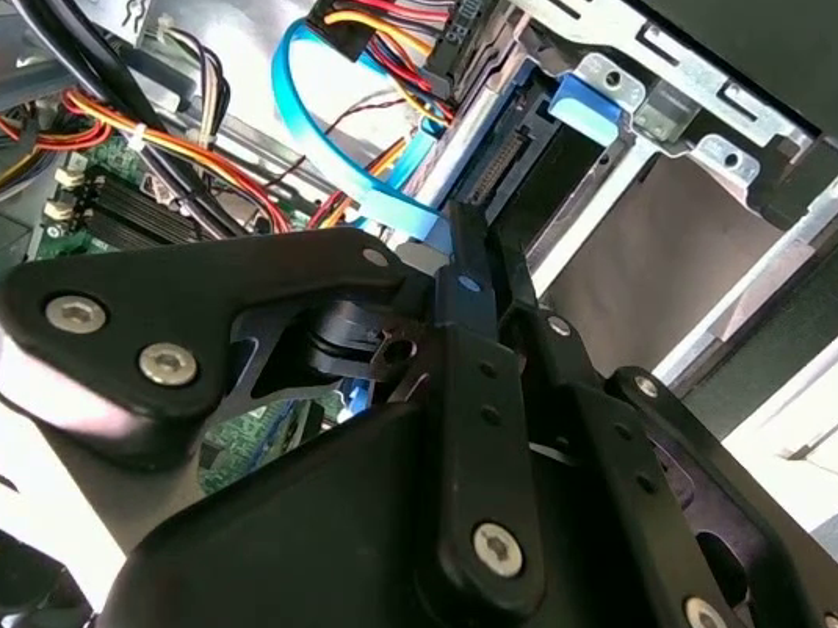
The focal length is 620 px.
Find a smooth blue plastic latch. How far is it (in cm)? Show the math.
Position in the image: (578, 104)
Opposite edges: (558, 92), (617, 130)
Apparent size = √((617 − 558)² + (130 − 92)²) = 70 px
Actual size ≈ 1.6 cm
Distance from the camera = focal length × actual size ÷ apparent size = 620 × 1.6 ÷ 70 = 14.2 cm
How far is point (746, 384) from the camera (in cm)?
16.1
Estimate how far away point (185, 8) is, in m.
0.288
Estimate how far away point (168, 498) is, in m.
0.068
